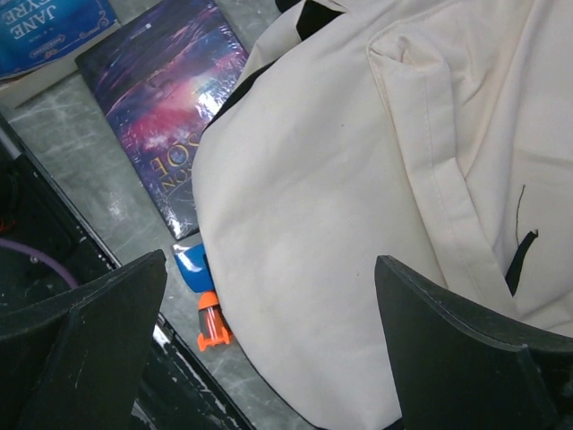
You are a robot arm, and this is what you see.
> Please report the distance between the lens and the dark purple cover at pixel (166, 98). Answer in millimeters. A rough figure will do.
about 372 millimeters
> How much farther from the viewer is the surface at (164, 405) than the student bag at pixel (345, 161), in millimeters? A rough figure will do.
about 75 millimeters
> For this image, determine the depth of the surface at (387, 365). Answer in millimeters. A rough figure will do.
about 260 millimeters
